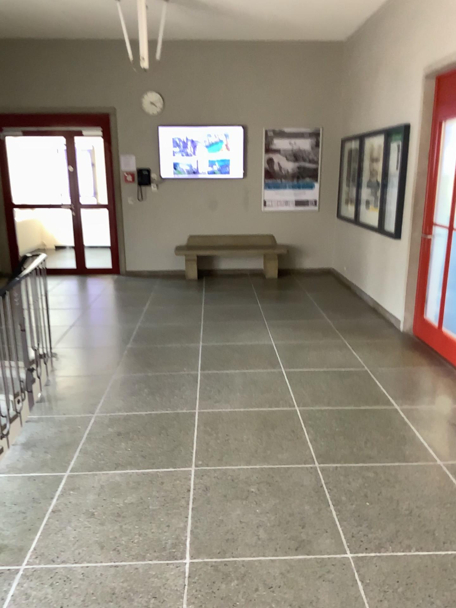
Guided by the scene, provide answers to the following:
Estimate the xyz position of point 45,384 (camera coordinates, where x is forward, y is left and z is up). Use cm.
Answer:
(385, 139, -67)

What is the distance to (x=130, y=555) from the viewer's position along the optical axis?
2.14 m

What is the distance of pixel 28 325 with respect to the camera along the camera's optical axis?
11.2ft

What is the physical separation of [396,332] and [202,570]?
350 cm

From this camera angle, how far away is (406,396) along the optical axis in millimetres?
3611

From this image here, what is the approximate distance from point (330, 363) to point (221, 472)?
70.5 inches

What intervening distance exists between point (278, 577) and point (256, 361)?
2321mm

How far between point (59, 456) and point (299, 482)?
1365 mm

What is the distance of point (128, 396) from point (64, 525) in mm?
1349

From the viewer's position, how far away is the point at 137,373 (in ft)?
13.3

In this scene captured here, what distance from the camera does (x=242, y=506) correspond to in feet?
8.04

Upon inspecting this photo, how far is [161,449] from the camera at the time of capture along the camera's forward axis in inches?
117

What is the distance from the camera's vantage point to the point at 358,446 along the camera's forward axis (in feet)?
9.73

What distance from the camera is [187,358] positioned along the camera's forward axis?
4.34 metres

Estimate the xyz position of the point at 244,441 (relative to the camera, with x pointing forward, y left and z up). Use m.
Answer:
(3.04, -0.11, -0.87)

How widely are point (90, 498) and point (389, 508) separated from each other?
4.82 feet

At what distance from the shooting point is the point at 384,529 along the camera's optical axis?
2.28m

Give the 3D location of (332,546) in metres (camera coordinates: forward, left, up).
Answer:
(2.18, -0.46, -1.08)
